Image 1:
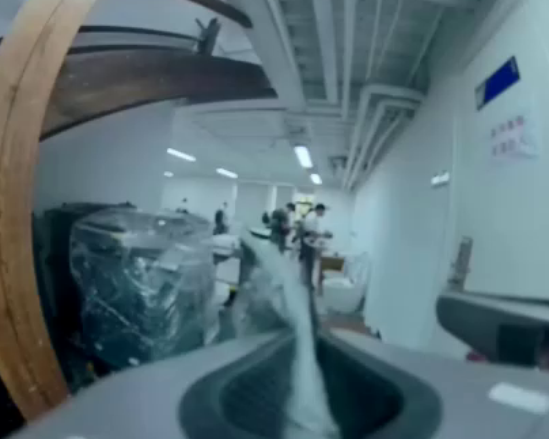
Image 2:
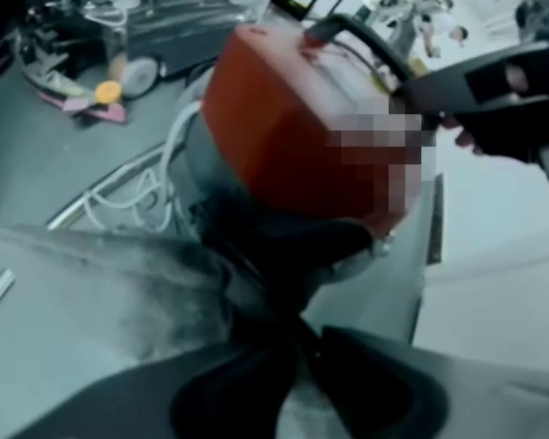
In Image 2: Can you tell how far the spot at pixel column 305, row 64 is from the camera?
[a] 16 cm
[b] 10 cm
b
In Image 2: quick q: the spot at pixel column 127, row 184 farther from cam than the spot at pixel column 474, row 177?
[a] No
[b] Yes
a
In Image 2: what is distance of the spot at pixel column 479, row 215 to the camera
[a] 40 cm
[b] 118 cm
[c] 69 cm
c
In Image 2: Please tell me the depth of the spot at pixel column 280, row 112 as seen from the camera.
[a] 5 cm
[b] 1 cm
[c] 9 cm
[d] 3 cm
c
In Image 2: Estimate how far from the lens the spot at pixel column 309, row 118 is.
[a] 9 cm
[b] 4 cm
a
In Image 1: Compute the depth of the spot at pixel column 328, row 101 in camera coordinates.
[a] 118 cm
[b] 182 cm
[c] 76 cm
b
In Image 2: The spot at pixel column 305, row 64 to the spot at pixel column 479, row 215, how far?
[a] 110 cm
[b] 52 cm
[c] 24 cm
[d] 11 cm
a
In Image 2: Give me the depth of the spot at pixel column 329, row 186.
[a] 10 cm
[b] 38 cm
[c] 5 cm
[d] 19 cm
a
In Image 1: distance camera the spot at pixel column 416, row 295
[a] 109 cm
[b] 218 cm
a
